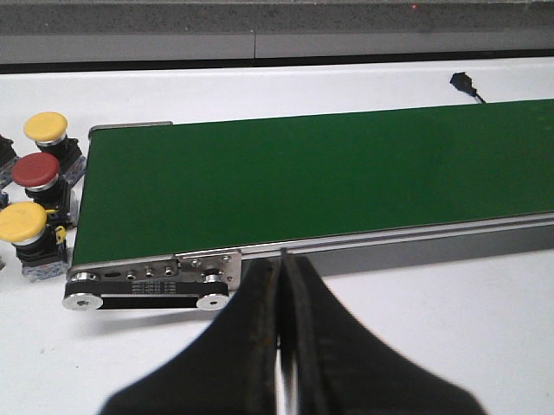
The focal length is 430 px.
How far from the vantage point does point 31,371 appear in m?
0.34

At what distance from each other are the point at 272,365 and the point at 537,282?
17.45 inches

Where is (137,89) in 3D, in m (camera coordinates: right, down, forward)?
(-0.185, -0.132, 0.564)

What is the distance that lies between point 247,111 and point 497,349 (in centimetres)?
37.8

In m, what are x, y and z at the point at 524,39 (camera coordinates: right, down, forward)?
(0.375, -0.230, 0.656)

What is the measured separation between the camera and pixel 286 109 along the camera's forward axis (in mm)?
562

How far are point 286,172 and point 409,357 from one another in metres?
0.19

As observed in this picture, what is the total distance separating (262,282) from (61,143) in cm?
39.2

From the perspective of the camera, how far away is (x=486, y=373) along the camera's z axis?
0.36m

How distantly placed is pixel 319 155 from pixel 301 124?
1.79 inches

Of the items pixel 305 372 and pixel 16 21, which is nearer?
pixel 305 372

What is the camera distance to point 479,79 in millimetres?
629

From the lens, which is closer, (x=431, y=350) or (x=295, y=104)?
(x=431, y=350)

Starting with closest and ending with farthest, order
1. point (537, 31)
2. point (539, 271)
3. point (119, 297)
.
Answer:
point (119, 297)
point (539, 271)
point (537, 31)

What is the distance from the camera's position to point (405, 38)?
2.039ft

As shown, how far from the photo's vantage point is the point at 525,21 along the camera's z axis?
62.7 centimetres

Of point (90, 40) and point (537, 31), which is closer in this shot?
point (90, 40)

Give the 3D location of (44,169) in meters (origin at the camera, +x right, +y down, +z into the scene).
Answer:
(-0.204, -0.018, 0.376)

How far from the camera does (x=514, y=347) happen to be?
1.249ft

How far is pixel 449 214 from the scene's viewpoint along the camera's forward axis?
0.38 metres

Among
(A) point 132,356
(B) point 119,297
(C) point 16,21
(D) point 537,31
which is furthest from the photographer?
(D) point 537,31

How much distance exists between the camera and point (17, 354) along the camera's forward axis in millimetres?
349

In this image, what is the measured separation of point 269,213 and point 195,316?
0.11 m
